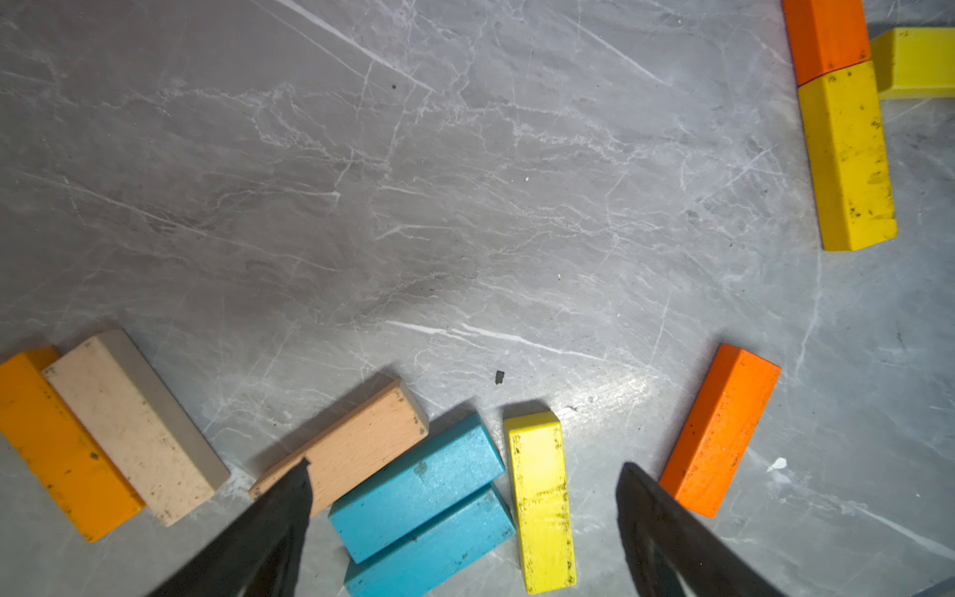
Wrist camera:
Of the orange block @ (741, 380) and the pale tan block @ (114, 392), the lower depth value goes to the pale tan block.
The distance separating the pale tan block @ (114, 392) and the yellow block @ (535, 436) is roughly 203 millimetres.
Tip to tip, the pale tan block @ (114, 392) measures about 88 millimetres.
